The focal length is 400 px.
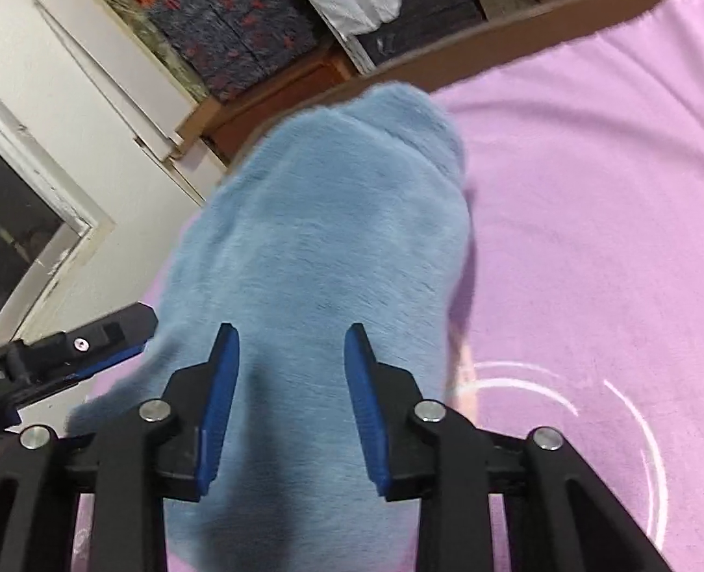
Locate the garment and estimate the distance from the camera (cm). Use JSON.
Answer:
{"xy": [327, 234], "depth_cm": 17.5}

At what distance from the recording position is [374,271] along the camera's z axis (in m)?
0.17

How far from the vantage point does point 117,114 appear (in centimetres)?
106.6

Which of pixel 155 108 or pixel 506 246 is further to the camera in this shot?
pixel 155 108

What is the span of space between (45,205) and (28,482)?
1322mm

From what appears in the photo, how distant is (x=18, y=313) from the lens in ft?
2.89

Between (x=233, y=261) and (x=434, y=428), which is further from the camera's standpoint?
(x=233, y=261)

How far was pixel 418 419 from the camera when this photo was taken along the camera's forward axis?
8.2 centimetres

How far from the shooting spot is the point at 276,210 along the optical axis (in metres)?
0.19

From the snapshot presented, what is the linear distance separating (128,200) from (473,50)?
3.698 feet

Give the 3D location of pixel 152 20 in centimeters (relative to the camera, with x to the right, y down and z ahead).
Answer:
(-71.8, -98.1, 109.6)

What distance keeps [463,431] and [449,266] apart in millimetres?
119

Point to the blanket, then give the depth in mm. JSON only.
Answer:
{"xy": [619, 200], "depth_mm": 197}

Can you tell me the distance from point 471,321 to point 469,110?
0.22 metres

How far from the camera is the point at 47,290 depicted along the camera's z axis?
93.5 centimetres

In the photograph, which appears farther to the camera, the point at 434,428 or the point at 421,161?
the point at 421,161

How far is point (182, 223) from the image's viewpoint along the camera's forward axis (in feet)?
4.19

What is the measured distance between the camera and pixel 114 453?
62 millimetres

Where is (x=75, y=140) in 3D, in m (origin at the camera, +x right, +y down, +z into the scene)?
(-0.853, -0.437, 0.955)
